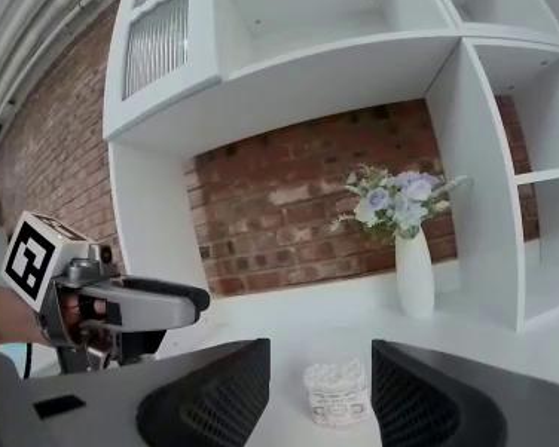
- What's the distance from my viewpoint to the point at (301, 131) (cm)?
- 63.3 centimeters
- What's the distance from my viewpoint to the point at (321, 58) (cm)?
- 32.2 centimeters
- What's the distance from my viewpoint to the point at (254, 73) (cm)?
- 34.4 centimeters
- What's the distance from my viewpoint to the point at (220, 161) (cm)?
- 71.1 centimeters
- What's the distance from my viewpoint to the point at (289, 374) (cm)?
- 34.5 centimeters
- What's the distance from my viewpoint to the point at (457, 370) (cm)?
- 5.0 centimeters
